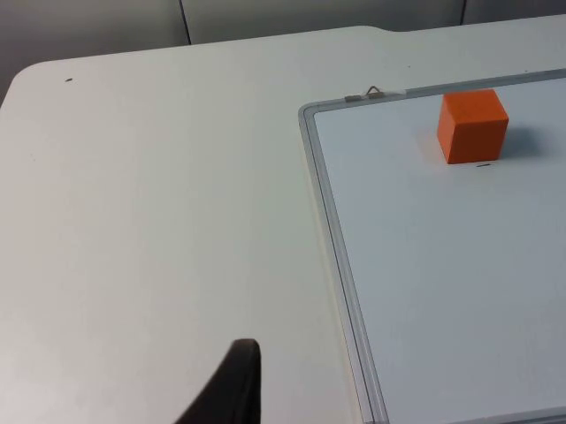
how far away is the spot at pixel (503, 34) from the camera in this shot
About 70 centimetres
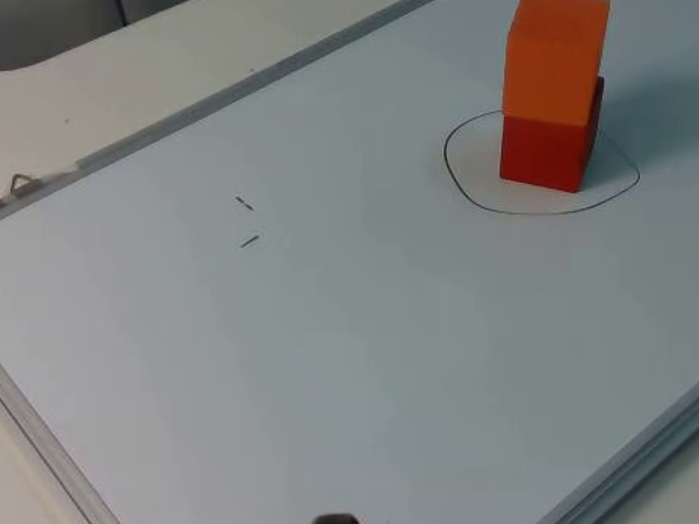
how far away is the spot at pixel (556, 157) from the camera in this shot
About 54 centimetres
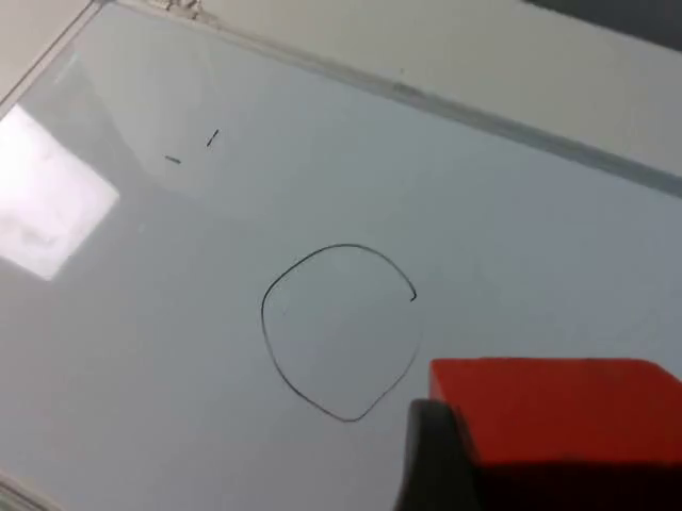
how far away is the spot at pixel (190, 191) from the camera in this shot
About 48 centimetres
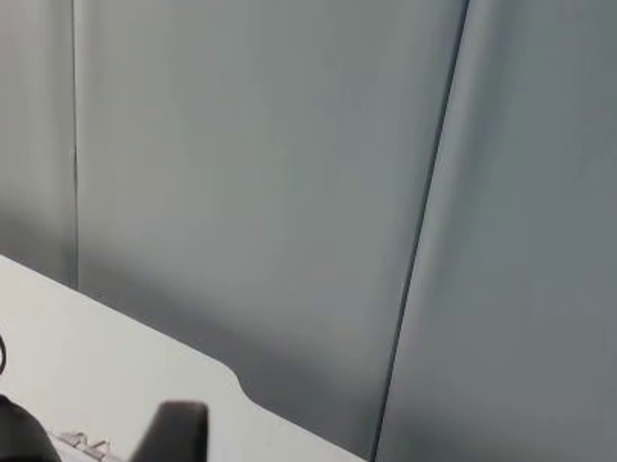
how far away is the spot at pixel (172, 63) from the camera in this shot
About 84 centimetres
